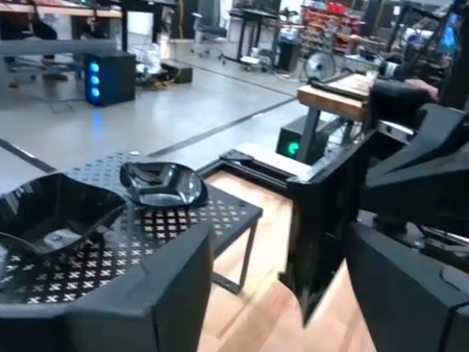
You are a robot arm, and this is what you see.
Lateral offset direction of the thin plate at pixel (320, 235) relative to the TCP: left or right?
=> Right
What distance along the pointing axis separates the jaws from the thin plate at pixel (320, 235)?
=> 0.009 meters
